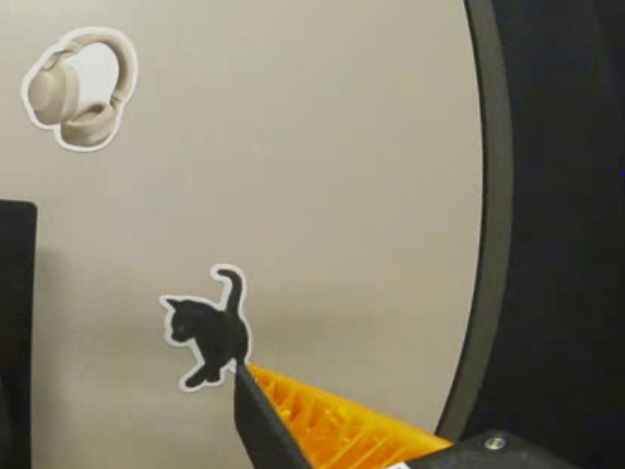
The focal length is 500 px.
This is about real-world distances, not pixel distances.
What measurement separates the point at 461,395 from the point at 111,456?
19.0 centimetres

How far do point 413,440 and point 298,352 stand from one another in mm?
126

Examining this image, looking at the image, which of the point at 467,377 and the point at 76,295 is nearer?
the point at 76,295

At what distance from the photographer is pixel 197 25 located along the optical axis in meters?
0.207

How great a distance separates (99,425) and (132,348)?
2.19 inches

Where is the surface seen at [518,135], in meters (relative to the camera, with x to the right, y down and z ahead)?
(0.340, -0.148, 0.710)

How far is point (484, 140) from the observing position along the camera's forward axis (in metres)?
0.241

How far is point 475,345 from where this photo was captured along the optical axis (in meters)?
0.251

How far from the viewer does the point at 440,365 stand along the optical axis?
0.819 feet

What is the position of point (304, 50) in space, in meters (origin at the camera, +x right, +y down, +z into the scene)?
(0.000, -0.097, 0.218)

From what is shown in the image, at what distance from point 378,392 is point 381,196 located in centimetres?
11.3

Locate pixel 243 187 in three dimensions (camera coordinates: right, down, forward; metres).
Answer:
(-0.032, -0.024, 0.219)

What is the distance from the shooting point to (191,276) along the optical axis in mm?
218

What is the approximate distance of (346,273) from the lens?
0.233 metres

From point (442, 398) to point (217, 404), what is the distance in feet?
0.404

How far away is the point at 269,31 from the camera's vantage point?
0.214m

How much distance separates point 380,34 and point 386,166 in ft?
0.242

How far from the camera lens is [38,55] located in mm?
191

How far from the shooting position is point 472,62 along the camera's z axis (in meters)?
0.236

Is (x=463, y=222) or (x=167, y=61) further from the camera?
(x=463, y=222)
